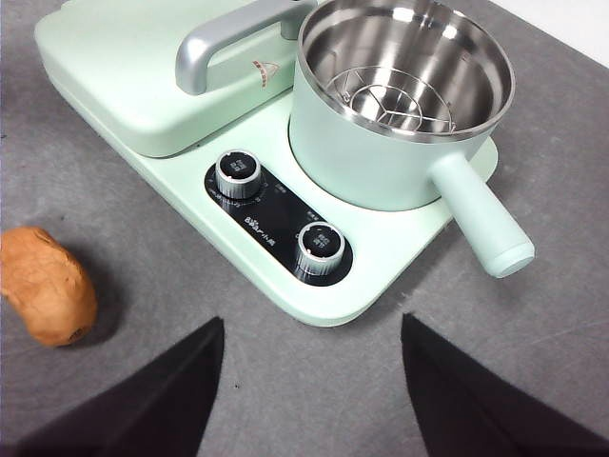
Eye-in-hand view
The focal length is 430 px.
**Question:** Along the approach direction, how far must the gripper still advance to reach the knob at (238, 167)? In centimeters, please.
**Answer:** 20.8 cm.

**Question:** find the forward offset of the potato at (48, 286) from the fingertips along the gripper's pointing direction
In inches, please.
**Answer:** 5.7 in.

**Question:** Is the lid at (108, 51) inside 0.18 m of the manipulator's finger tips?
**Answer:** No.

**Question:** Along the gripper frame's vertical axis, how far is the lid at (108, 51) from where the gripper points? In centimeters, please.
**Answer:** 7.8 cm up.

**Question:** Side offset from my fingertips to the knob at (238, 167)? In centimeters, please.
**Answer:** 5.5 cm to the left.

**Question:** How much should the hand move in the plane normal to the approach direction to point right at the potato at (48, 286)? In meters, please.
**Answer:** 0.173 m to the left, 0.065 m down.

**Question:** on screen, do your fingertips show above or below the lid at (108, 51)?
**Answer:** Below.

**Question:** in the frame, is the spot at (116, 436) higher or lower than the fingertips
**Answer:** Lower.

